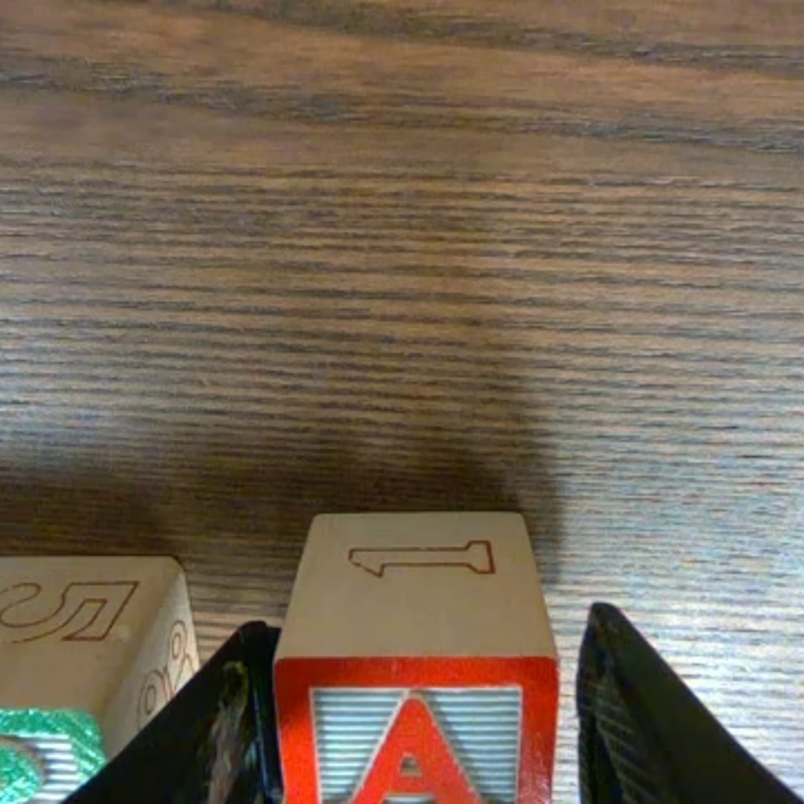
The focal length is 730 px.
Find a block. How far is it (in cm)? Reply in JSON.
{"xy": [416, 657], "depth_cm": 7.6}
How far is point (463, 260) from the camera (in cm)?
9.1
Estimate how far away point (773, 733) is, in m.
0.115
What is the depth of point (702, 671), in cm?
11.2
